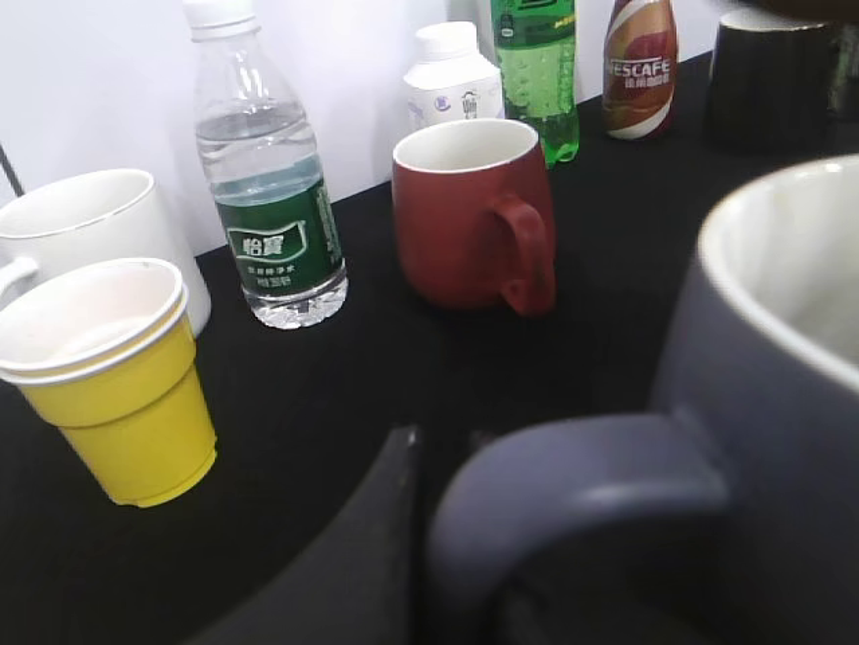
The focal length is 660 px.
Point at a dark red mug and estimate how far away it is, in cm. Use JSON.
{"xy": [470, 215], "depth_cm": 32.2}
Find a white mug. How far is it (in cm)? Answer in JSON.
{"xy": [81, 229], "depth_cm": 31.3}
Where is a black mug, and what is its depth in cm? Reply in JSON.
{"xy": [779, 81], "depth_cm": 44.8}
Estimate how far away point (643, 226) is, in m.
0.410
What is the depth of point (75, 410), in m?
0.232
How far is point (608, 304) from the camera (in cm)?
34.2
